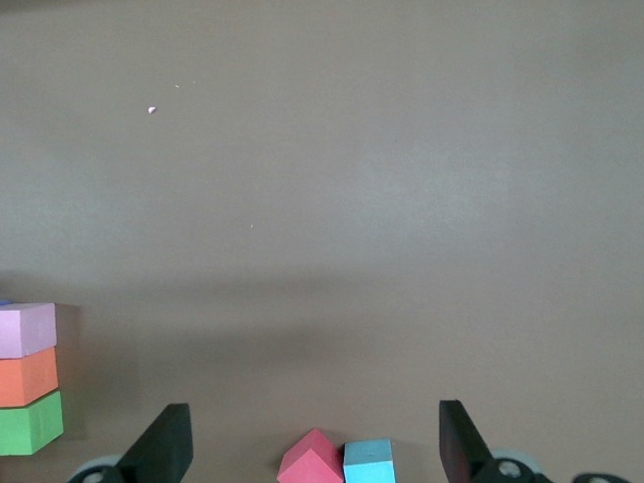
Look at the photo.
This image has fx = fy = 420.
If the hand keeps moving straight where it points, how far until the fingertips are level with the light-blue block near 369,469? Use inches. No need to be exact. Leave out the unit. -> 13
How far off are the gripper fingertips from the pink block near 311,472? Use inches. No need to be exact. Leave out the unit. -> 16
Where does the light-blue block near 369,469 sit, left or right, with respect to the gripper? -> right
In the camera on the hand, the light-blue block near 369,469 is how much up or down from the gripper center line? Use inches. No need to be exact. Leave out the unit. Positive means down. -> 10
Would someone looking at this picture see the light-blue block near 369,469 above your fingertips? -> no
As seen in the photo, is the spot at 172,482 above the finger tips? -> no
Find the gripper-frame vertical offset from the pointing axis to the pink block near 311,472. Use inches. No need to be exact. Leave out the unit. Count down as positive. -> 10
